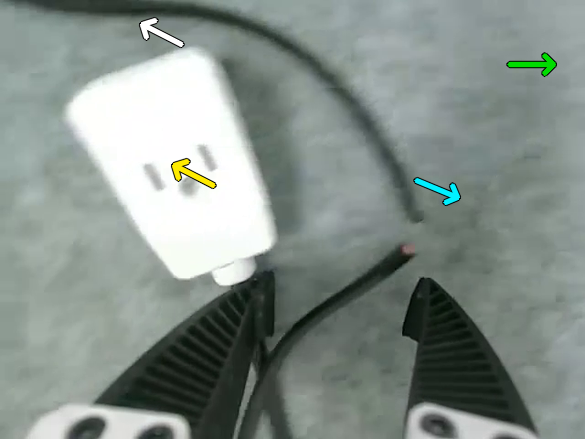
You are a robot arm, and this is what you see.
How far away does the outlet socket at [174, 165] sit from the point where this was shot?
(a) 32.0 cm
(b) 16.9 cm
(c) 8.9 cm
c

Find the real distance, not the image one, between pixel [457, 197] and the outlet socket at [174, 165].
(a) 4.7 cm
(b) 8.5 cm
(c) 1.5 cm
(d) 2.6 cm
b

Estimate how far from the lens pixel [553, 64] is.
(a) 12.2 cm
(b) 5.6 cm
a

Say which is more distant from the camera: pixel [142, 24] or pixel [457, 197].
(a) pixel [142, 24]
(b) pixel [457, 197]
b

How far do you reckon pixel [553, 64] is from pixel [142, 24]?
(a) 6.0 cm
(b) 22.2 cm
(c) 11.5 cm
c

